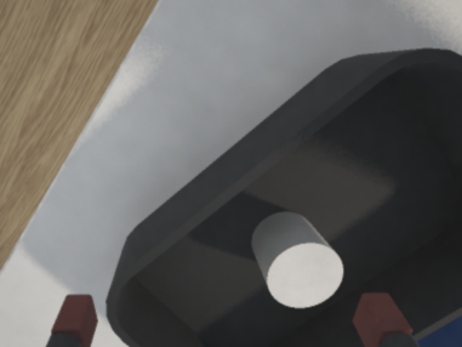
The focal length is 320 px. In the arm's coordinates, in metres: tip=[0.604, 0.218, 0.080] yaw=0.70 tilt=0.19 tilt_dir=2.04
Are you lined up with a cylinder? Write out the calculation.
Cylinder: pixel (296, 260)
Going straight down, the gripper lands at: (202, 193)
Gap right in the picture: about 0.053 m
Gap up in the picture: about -0.027 m
Picture right, in the arm's axes = (cos(yaw), sin(yaw)) = (cos(0.70), sin(0.70)) = (0.765, 0.644)
Picture up, in the arm's axes = (-sin(yaw), cos(yaw)) = (-0.644, 0.765)
Move = gap right * picture right + gap up * picture up = 0.053 * (0.765, 0.644) + (-0.027) * (-0.644, 0.765) = (0.058, 0.013) m
Target = tip + move = (0.604, 0.218) + (0.058, 0.013) = (0.662, 0.231) m
Distance to move = sqrt(0.058^2 + 0.013^2) = 0.059 m
Lined up (within 0.02 m)? 0.059 >= 0.02, so no
